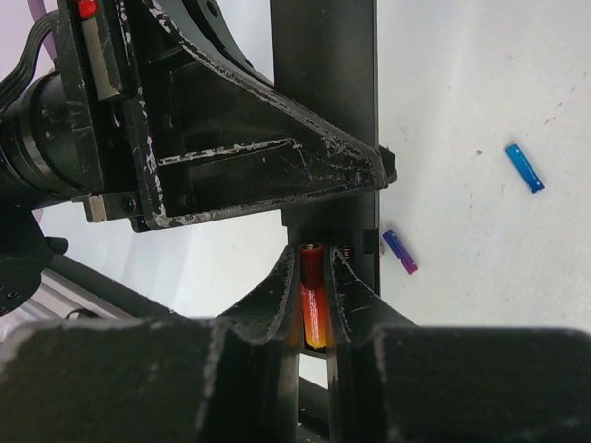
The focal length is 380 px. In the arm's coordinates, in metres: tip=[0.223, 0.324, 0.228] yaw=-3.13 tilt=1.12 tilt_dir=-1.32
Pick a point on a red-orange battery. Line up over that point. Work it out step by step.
Red-orange battery: at (313, 286)
Spot straight below the gripper: (423, 266)
Offset right in the image: about 0.005 m (as if seen from straight overhead; perspective puts the point's pixel left of the landing spot)
Offset up in the image: about -0.012 m
Image right, in the arm's axes = (cos(yaw), sin(yaw)) = (cos(-3.13), sin(-3.13)) = (-1.000, -0.012)
Image up, in the arm's axes = (-sin(yaw), cos(yaw)) = (0.012, -1.000)
Move = offset right * image right + offset up * image up = 0.005 * (-1.000, -0.012) + (-0.012) * (0.012, -1.000) = (-0.005, 0.012) m
Goal = tip + move = (0.223, 0.324) + (-0.005, 0.012) = (0.218, 0.336) m
Length of the move = sqrt((-0.005)^2 + 0.012^2) = 0.013 m
Lined up before moving (within 0.02 m)? 0.013 < 0.02, so yes
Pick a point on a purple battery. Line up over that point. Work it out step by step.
Purple battery: at (391, 237)
Spot straight below the gripper: (423, 266)
Offset right in the image: about -0.026 m
Offset up in the image: about 0.027 m
Image right, in the arm's axes = (cos(yaw), sin(yaw)) = (cos(-3.13), sin(-3.13)) = (-1.000, -0.012)
Image up, in the arm's axes = (-sin(yaw), cos(yaw)) = (0.012, -1.000)
Move = offset right * image right + offset up * image up = -0.026 * (-1.000, -0.012) + 0.027 * (0.012, -1.000) = (0.026, -0.027) m
Goal = tip + move = (0.223, 0.324) + (0.026, -0.027) = (0.249, 0.297) m
Length of the move = sqrt(0.026^2 + (-0.027)^2) = 0.037 m
Lined up before moving (within 0.02 m)? 0.037 >= 0.02, so no
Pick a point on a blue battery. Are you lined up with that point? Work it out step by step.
Blue battery: at (517, 157)
Spot straight below the gripper: (423, 266)
Offset right in the image: about 0.082 m
Offset up in the image: about 0.086 m
Image right, in the arm's axes = (cos(yaw), sin(yaw)) = (cos(-3.13), sin(-3.13)) = (-1.000, -0.012)
Image up, in the arm's axes = (-sin(yaw), cos(yaw)) = (0.012, -1.000)
Move = offset right * image right + offset up * image up = 0.082 * (-1.000, -0.012) + 0.086 * (0.012, -1.000) = (-0.081, -0.087) m
Goal = tip + move = (0.223, 0.324) + (-0.081, -0.087) = (0.142, 0.237) m
Length of the move = sqrt((-0.081)^2 + (-0.087)^2) = 0.119 m
Lined up (within 0.02 m)? 0.119 >= 0.02, so no
